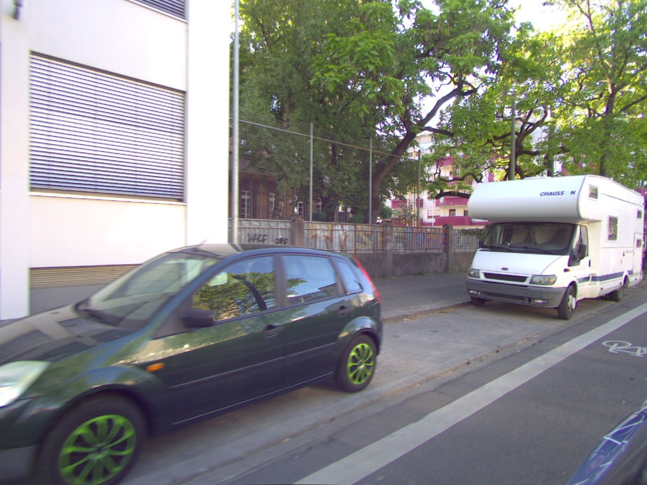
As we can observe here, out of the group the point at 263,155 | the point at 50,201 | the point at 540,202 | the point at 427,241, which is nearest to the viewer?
the point at 50,201

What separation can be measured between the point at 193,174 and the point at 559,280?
7.51 meters

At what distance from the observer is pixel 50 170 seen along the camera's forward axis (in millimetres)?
6596

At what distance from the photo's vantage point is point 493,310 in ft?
28.5

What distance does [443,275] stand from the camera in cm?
1431

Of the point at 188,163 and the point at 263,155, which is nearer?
the point at 188,163

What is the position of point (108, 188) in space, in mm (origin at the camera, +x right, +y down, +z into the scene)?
(-4106, -985, 7356)

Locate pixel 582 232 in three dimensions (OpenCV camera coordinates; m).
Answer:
(5.74, -0.22, 9.39)

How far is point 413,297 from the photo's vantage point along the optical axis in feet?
30.9

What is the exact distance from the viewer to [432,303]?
8805mm

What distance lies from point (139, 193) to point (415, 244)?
32.3 ft

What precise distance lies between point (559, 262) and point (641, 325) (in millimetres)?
1579

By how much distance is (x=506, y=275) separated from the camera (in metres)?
8.52

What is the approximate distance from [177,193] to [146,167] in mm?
815

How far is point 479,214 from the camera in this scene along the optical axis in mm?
9595

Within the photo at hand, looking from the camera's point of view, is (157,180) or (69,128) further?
(157,180)

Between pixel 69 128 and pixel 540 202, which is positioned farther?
pixel 540 202

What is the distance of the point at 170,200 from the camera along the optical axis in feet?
26.4

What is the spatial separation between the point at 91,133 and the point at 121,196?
122 centimetres

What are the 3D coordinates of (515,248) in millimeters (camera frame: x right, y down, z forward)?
(4033, 116, 8796)

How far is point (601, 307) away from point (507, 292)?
9.60 ft

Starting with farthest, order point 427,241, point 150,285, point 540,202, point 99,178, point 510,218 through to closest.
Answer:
point 427,241
point 510,218
point 540,202
point 99,178
point 150,285

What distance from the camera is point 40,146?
649 cm
